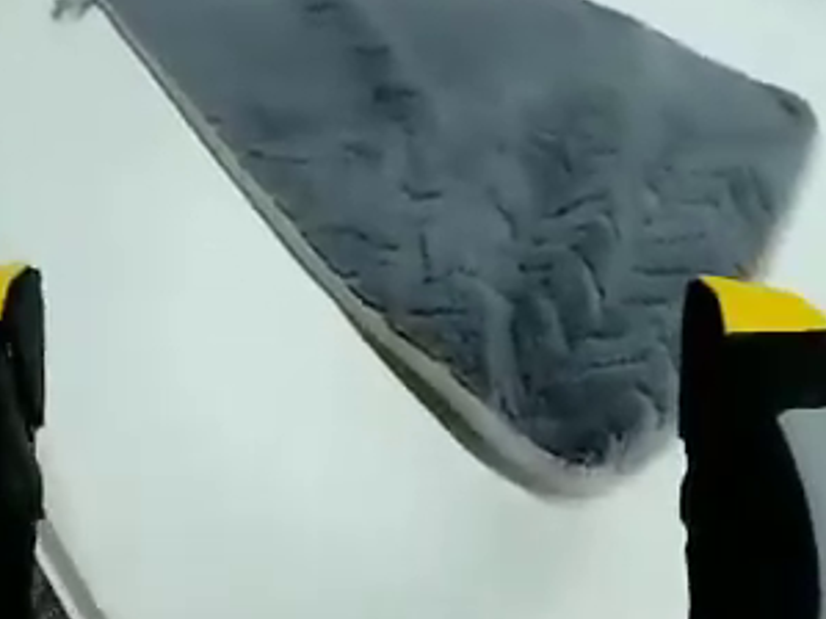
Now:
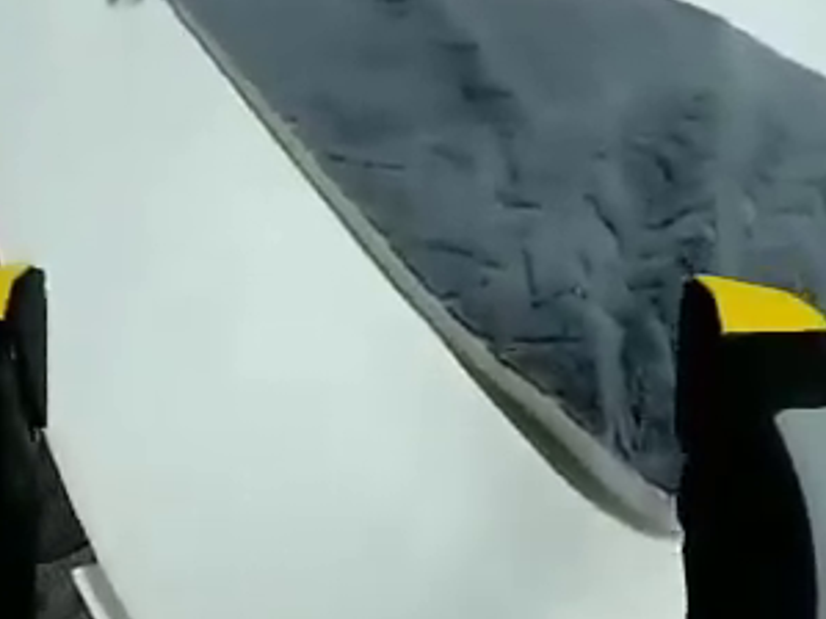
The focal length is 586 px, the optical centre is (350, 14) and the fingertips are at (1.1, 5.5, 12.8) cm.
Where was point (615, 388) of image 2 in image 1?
[503, 357]
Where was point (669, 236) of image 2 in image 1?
[564, 223]
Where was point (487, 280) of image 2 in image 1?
[385, 261]
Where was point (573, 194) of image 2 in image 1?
[472, 185]
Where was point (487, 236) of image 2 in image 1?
[387, 222]
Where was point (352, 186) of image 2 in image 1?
[267, 180]
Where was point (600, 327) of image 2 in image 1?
[489, 302]
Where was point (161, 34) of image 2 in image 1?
[102, 48]
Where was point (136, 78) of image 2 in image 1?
[79, 90]
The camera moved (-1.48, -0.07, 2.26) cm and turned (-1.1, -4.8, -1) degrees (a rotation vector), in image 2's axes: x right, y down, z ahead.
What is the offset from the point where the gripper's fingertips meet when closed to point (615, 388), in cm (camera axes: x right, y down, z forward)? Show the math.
Match in image 1: (503, 357)
Lens distortion: too large to triangulate
Depth by eye ≈ 11.6 cm
Right of the camera ≈ 6.7 cm
Down from the camera ≈ 9.5 cm
From the fingertips = (right, down, depth) - fingertips = (6.7, 9.5, 11.6) - (1.1, 5.5, 12.8) = (5.6, 4.0, -1.2) cm
Between the fingers? no
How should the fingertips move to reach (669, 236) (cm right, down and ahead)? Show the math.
Match in image 1: (564, 223)
Lens distortion: too large to triangulate
Depth by eye ≈ 16.6 cm
Right of the camera ≈ 10.7 cm
Down from the camera ≈ 7.4 cm
From the fingertips = (right, down, depth) - fingertips = (10.7, 7.4, 16.6) - (1.1, 5.5, 12.8) = (9.6, 1.9, 3.8) cm
Between the fingers? no
